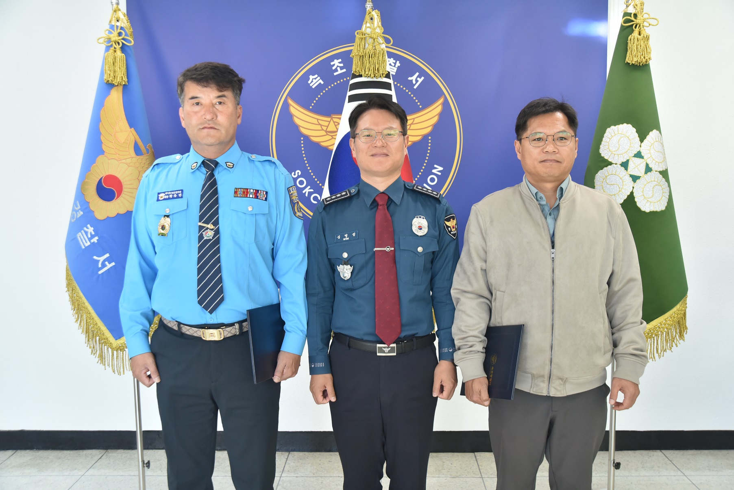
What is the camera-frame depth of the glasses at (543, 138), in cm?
219.9
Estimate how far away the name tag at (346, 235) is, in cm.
223.1
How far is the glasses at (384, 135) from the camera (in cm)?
224.9
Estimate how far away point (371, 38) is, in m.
2.855
